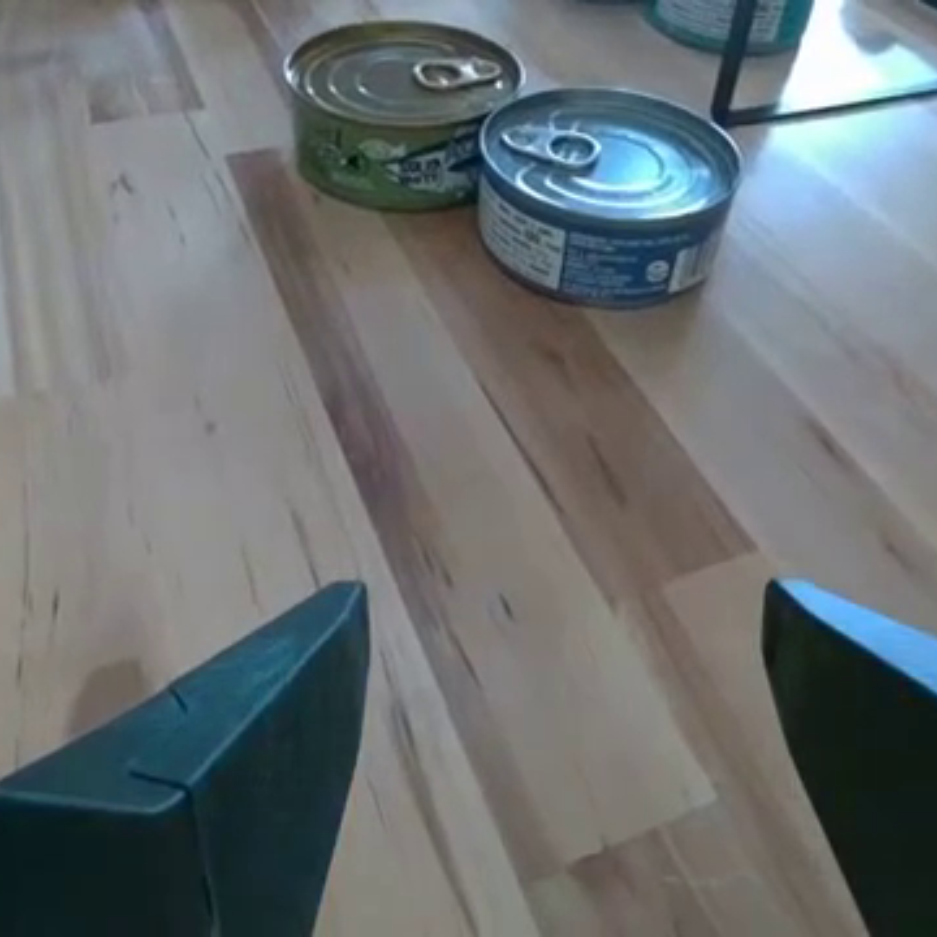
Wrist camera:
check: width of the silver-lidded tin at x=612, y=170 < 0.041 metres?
no

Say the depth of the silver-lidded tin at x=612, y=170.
approximately 0.272 metres

